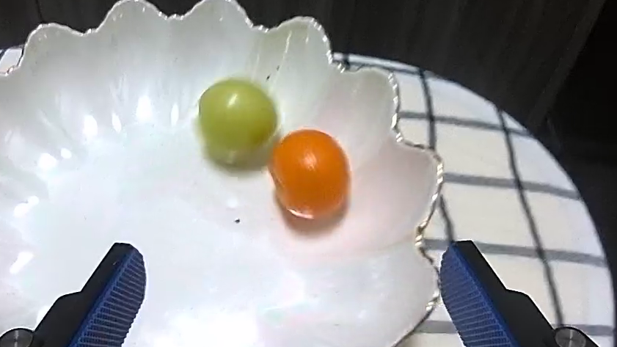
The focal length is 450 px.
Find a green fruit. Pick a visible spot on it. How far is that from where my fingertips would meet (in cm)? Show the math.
Where the fingertips would meet: at (295, 248), depth ~ 12.9 cm
Green fruit: at (238, 114), depth ~ 25.1 cm
Forward = object depth - fingertip depth = 25.1 - 12.9 = 12.2 cm
Right of the fingertips ~ -3.1 cm
Down from the fingertips ~ -4.2 cm
Distance = sqrt(forward**2 + right**2 + down**2) = sqrt(12.2**2 + (-3.1)**2 + (-4.2)**2) = 13.3 cm
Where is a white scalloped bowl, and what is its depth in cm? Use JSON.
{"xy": [262, 332], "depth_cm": 20.8}
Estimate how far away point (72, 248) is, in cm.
23.3
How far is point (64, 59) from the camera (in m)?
0.28
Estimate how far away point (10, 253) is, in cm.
22.1
